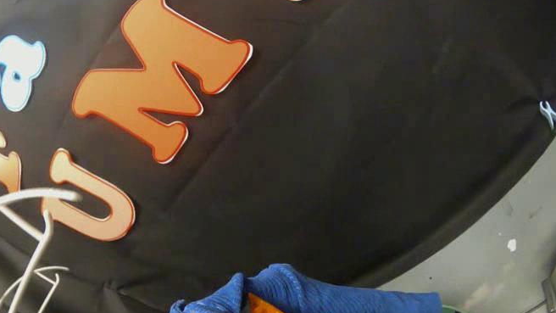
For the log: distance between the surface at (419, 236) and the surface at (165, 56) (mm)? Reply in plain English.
As the crow flies, the surface at (419, 236) to the surface at (165, 56) is 1030 millimetres.
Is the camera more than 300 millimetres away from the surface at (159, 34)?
Yes.
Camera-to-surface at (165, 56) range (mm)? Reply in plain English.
Measured from the camera, the surface at (165, 56) is 507 millimetres away.
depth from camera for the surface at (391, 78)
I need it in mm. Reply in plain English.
The surface at (391, 78) lies at roughly 610 millimetres from the camera.
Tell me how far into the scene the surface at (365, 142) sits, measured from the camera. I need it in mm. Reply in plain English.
The z-distance from the camera to the surface at (365, 142) is 676 millimetres.
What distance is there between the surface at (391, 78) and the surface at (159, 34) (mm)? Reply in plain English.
The vector from the surface at (391, 78) to the surface at (159, 34) has a length of 541 millimetres.
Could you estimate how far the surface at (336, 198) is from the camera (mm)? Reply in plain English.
The camera depth at the surface at (336, 198) is 734 millimetres.
